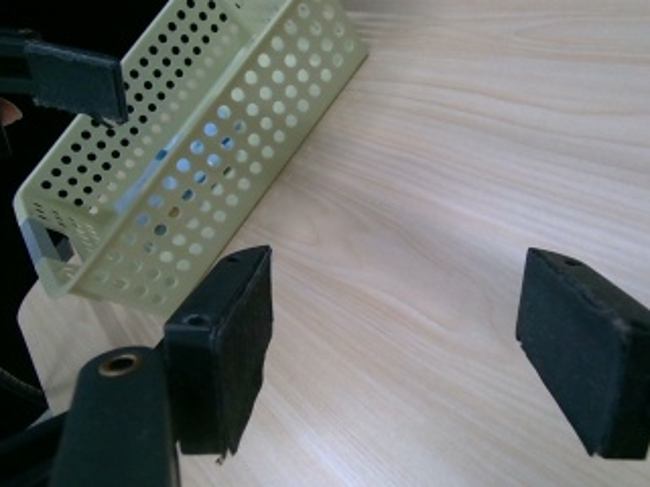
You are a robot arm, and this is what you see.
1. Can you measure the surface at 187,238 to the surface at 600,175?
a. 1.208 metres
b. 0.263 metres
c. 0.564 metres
b
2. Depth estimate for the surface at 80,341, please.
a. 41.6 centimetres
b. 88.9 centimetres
a
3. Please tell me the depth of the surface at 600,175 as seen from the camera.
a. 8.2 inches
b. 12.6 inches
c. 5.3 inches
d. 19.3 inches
a
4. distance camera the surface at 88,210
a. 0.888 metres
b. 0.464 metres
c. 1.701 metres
b
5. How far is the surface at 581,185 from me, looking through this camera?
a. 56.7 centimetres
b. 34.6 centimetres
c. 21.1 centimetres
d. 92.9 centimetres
c
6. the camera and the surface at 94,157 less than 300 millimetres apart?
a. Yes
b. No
b
